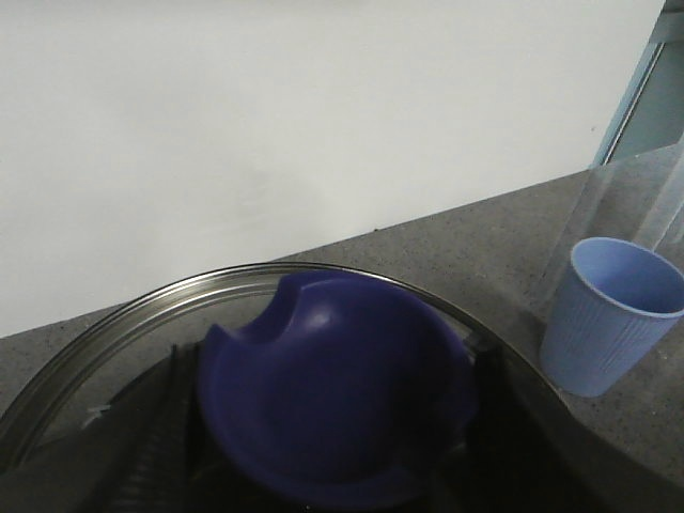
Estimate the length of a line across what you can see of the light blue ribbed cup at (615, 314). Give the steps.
Actual size: about 12.1 cm
Edges: (586, 395), (640, 247)
Size in pixels = sqrt((640 - 586)^2 + (395 - 247)^2) = 158 px
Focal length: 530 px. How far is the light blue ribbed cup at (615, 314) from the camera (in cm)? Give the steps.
Distance from the camera = focal length * actual size / size in pixels = 530 * 12.1 / 158 = 40.6 cm
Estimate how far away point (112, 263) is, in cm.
39.8
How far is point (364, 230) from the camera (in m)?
0.544
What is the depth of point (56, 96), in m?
0.308
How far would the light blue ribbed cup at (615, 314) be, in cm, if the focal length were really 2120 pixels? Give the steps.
Distance from the camera = focal length * actual size / size in pixels = 2120 * 12.1 / 158 = 162.4 cm
